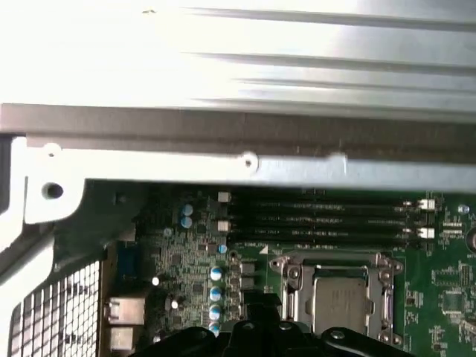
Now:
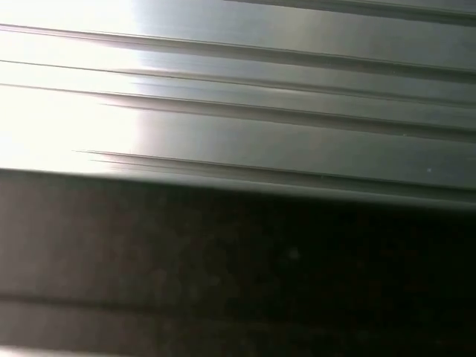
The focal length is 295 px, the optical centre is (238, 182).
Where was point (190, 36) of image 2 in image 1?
[260, 51]
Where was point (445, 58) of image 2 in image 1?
[455, 58]
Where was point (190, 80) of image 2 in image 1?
[262, 85]
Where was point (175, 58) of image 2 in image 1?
[249, 68]
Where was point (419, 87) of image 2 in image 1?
[436, 81]
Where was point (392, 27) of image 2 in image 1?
[413, 36]
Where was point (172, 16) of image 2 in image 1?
[245, 36]
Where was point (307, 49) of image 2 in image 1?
[350, 56]
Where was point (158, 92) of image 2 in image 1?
[238, 95]
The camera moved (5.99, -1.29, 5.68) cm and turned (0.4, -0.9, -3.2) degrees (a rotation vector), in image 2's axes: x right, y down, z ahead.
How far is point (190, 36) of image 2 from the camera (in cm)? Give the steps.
In image 1: (260, 51)
Lens distortion: small
Without the rotation = (260, 51) rotated by (-0.4, 0.9, 3.2) degrees = (272, 55)
Parallax in x = 272 - 190 = 82 px
Pixels from centre = 272 - 238 = 34 px
Depth = (focal length * move right - pixels from centre * move ahead) / parallax = (295 * 5.99 - 34 * 5.68) / 82 = (1767.05 - 193.12) / 82 = 1573.93 / 82 = 19.2 cm
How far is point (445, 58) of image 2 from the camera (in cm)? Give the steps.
In image 1: (455, 58)
Lens distortion: small
Without the rotation = (455, 58) rotated by (-0.4, 0.9, 3.2) degrees = (468, 71)
Parallax in x = 468 - 445 = 23 px
Pixels from centre = 468 - 238 = 230 px
Depth = (focal length * move right - pixels from centre * move ahead) / parallax = (295 * 5.99 - 230 * 5.68) / 23 = (1767.05 - 1306.4) / 23 = 460.65 / 23 = 20.0 cm
